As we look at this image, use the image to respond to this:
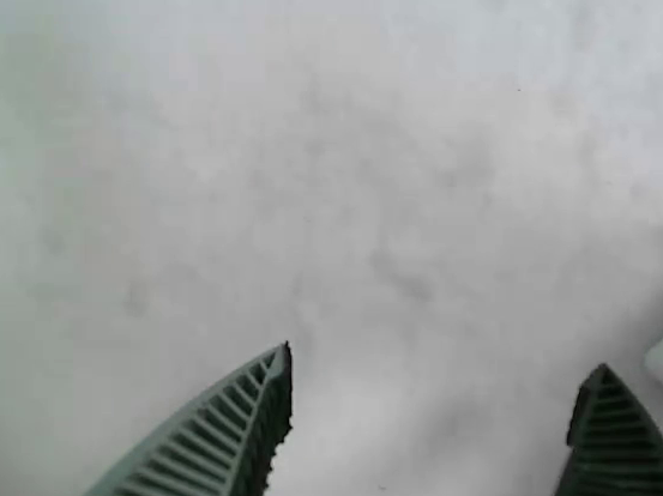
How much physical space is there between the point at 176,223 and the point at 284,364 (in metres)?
0.069

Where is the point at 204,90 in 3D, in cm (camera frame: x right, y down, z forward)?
(-3.9, -4.8, 16.6)

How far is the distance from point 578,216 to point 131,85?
138 mm

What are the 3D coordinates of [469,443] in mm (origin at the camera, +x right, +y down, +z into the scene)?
(38, 54, 149)

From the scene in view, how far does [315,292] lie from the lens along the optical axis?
0.516ft

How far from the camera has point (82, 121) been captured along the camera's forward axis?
17.0cm

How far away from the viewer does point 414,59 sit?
0.524 ft

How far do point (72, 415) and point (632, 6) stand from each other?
0.201 metres

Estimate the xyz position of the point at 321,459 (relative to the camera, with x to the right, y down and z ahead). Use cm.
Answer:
(-0.3, 6.0, 15.3)

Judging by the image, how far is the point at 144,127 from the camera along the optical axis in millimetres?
168

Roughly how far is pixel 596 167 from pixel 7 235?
0.579 feet

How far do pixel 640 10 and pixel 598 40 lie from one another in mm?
14

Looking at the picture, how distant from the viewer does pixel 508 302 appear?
0.151 m

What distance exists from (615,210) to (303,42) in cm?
10.1

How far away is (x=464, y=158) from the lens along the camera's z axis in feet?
0.511

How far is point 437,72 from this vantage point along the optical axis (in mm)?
159

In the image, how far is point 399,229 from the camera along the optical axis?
0.512 ft

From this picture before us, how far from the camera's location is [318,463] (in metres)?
0.153

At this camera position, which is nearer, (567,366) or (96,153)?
(567,366)
